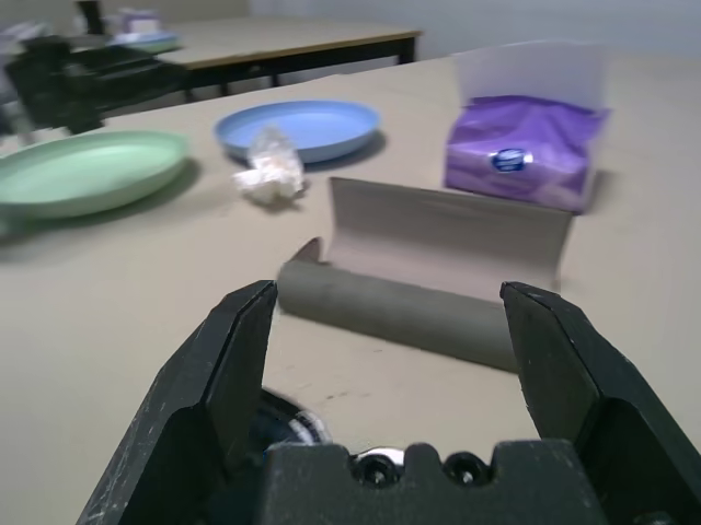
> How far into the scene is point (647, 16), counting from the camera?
1206 mm
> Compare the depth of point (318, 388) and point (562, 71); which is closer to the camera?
Point (318, 388)
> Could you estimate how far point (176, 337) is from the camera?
235 mm
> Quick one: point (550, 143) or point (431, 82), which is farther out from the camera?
Point (431, 82)
